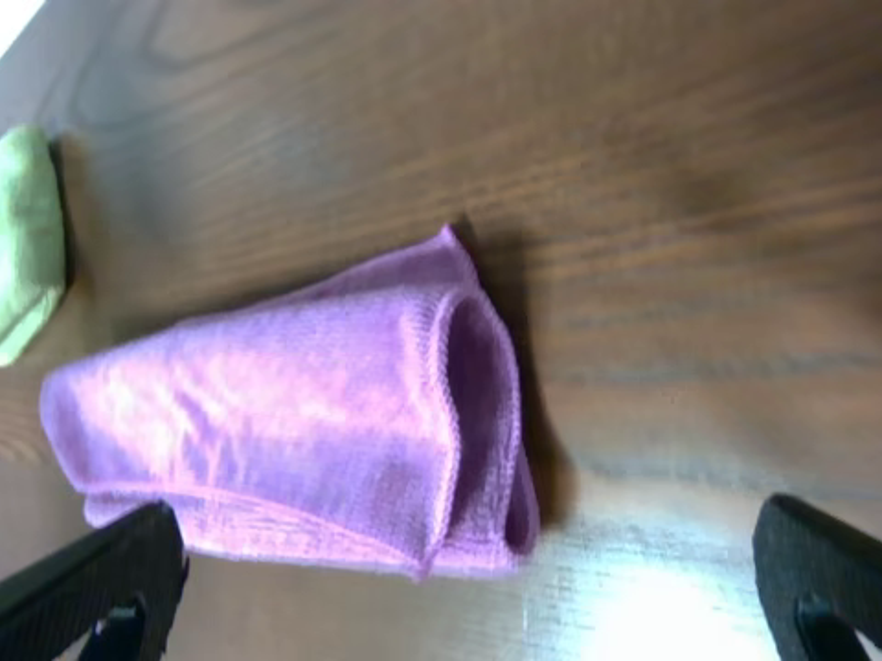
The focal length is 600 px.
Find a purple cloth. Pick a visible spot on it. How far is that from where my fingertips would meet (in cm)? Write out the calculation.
Where the fingertips would meet: at (456, 546), depth ≈ 9.5 cm
Purple cloth: at (309, 414), depth ≈ 21.5 cm
Ahead = object depth - fingertip depth = 21.5 - 9.5 = 12.0 cm
Right of the fingertips ≈ -5.3 cm
Down from the fingertips ≈ -0.4 cm
Distance = sqrt(ahead^2 + right^2 + down^2) = sqrt(12.0^2 + (-5.3)^2 + (-0.4)^2) = 13.1 cm
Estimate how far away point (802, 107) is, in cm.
13.5
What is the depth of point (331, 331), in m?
0.196
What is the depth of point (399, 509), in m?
0.180
